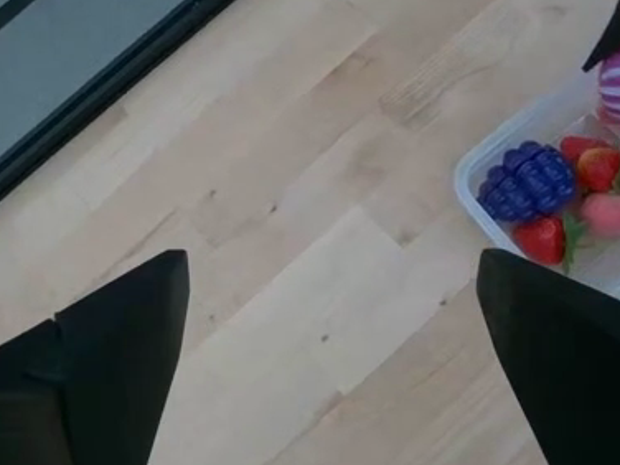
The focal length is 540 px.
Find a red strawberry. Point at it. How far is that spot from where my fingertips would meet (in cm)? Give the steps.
Where the fingertips would meet: at (339, 277), depth ≈ 11.0 cm
Red strawberry: at (602, 160), depth ≈ 33.1 cm
Ahead = object depth − fingertip depth = 33.1 − 11.0 = 22.1 cm
Right of the fingertips ≈ 18.5 cm
Down from the fingertips ≈ -3.4 cm
Straight-line distance = √(ahead² + right² + down²) = √(22.1² + 18.5² + (-3.4)²) = 29.0 cm
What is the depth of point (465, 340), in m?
0.35
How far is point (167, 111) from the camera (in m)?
0.45
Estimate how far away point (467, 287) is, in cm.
36.4
